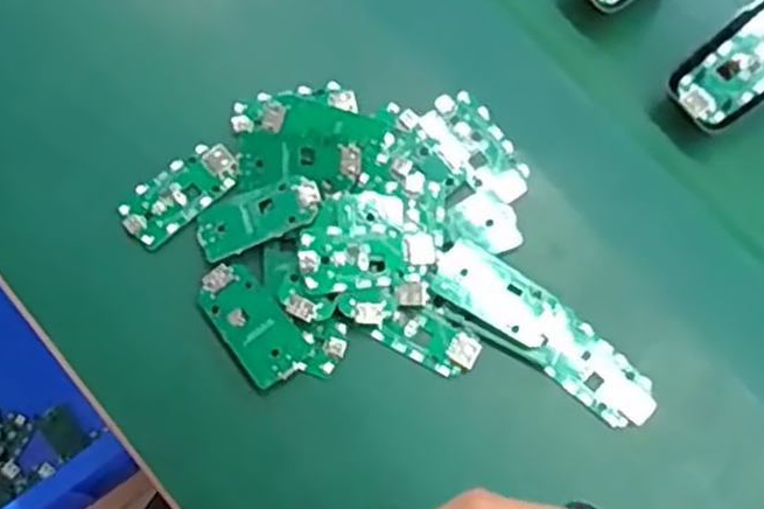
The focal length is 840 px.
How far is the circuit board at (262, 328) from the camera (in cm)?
41.2
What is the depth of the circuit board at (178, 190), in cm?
43.3
